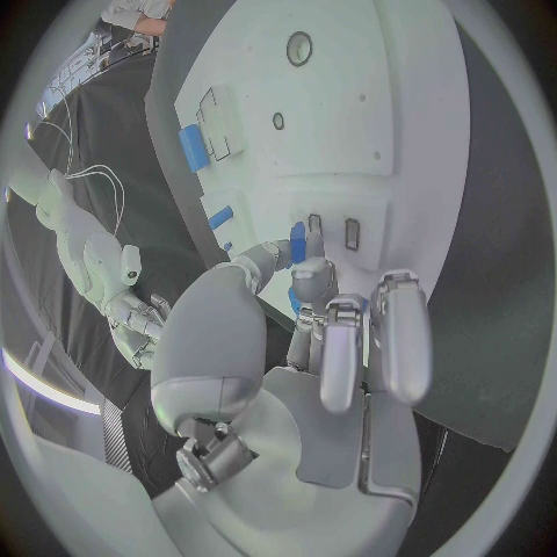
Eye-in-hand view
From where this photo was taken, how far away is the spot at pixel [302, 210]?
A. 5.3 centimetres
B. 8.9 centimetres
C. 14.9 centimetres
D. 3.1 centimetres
C
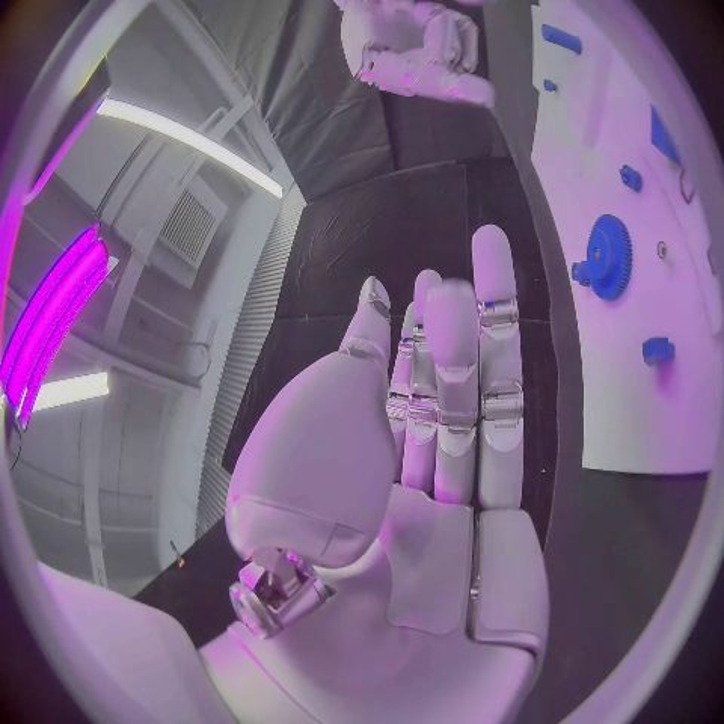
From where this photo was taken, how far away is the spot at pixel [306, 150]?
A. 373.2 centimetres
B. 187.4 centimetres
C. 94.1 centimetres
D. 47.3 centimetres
C
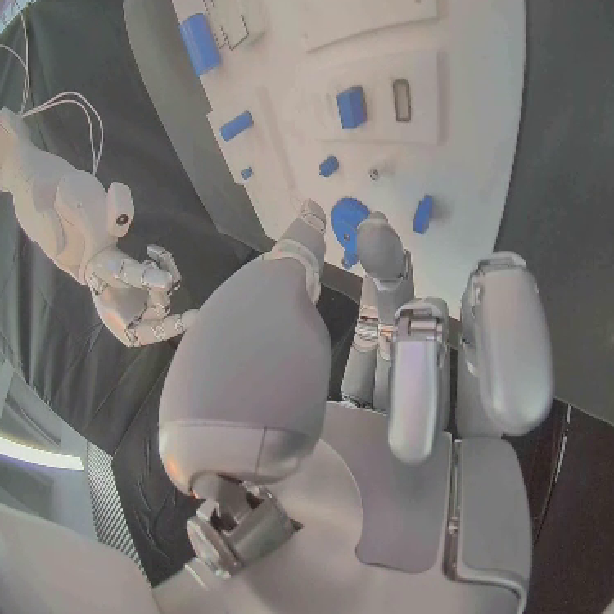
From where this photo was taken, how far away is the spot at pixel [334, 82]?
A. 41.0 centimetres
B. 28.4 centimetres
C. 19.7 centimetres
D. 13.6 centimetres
D
